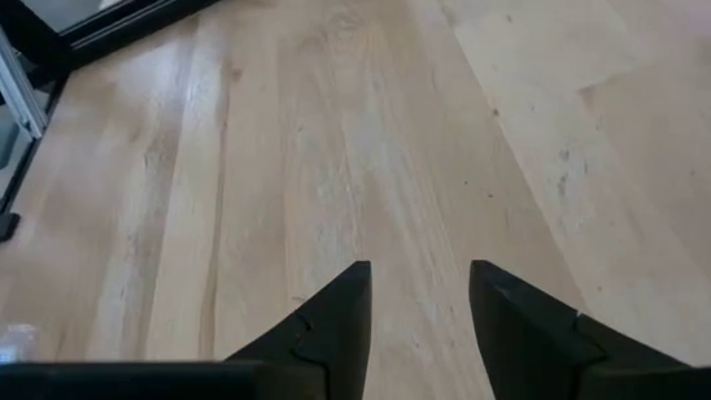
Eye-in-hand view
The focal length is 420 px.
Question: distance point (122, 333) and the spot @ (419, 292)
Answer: 0.189 m

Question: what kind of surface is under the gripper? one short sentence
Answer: It's a light wooden surface with visible grain and a few dark specks.

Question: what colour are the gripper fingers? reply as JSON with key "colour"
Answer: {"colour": "black"}

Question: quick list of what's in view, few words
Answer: gripper fingers, wooden surface, dark frame at top left, shiny clear item at left edge

